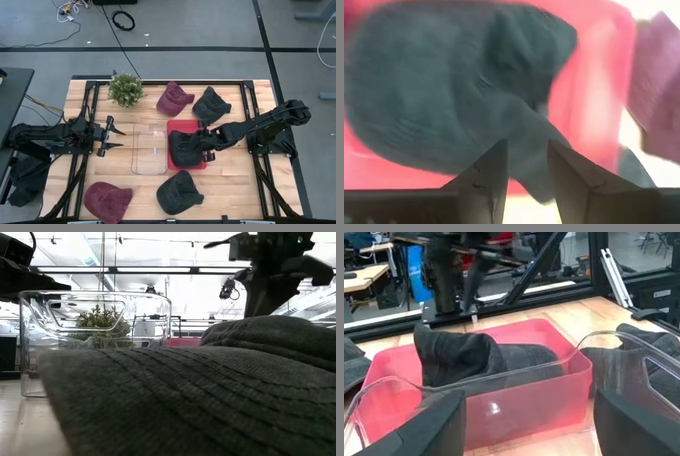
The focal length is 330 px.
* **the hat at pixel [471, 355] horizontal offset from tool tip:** left 4.8 cm
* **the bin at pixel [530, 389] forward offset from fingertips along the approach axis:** 22.1 cm
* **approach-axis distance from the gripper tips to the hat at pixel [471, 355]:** 25.8 cm
